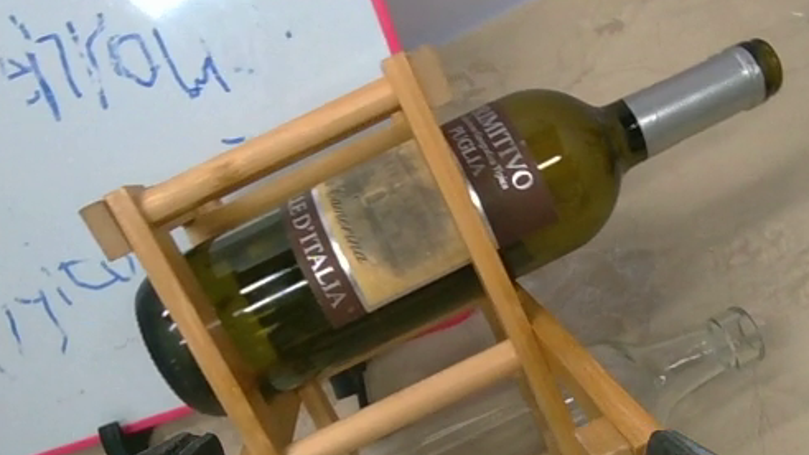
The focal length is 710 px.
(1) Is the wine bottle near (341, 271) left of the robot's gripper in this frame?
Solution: yes
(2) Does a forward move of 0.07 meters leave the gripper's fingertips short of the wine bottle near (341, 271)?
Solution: yes
